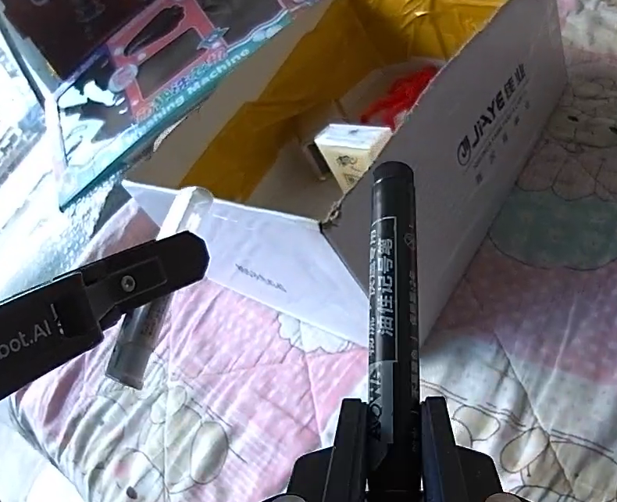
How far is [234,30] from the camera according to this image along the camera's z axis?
0.63m

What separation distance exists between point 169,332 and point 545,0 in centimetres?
41.0

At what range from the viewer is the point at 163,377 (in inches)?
14.55

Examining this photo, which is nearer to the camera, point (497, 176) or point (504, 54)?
point (504, 54)

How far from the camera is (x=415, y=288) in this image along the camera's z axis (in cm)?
13.1

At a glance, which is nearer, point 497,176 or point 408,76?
point 497,176

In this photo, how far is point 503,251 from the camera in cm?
29.5

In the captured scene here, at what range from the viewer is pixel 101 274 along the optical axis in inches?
5.11

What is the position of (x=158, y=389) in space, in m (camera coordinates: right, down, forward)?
(-0.122, 0.107, 0.362)

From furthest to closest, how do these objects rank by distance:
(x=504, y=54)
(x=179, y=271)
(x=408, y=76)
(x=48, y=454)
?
(x=408, y=76), (x=48, y=454), (x=504, y=54), (x=179, y=271)

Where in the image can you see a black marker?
(390,302)

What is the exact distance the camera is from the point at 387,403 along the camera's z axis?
0.11 m

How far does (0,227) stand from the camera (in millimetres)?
4122

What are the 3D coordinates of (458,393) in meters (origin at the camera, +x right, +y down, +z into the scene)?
(0.081, 0.078, 0.247)

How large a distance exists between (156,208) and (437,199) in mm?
203

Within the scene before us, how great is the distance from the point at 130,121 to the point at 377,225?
0.60 meters

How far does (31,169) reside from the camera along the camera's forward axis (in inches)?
172.53

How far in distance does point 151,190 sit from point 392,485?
0.874ft
